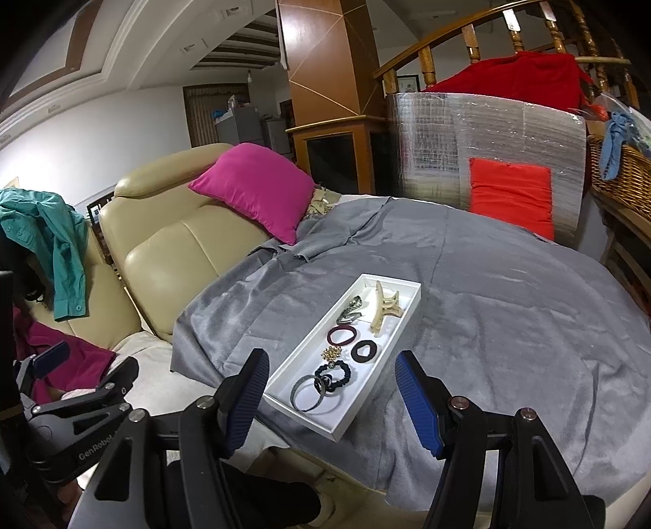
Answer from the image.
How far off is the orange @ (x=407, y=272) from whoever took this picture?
I don't see any orange in this image.
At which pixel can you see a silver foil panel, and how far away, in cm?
(x=487, y=142), 83.2 cm
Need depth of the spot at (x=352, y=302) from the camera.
About 51.2 cm.
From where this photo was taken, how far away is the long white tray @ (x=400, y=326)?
Depth: 40.9 cm.
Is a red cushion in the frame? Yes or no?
yes
